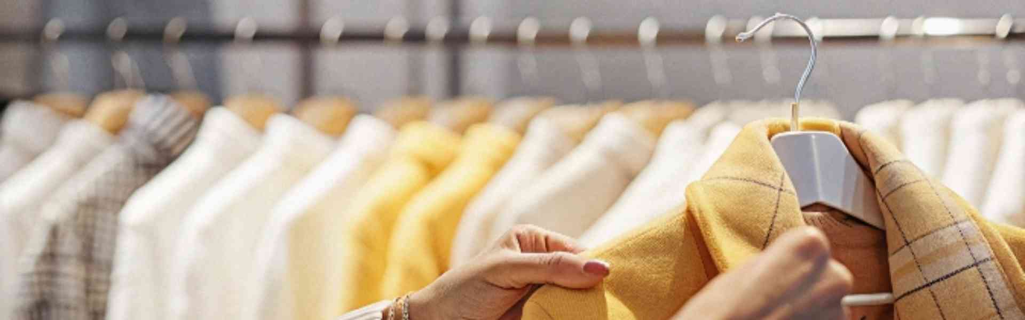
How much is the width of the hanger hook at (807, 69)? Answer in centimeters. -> 6.2cm wide.
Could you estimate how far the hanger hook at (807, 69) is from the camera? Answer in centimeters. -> Estimated at 159.6cm.
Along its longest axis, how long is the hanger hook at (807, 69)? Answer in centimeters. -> Approximately 9.0cm.
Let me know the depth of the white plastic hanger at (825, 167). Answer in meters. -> Close to 1.569m.
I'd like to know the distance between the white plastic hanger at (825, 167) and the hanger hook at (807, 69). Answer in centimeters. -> Approximately 8.1cm.
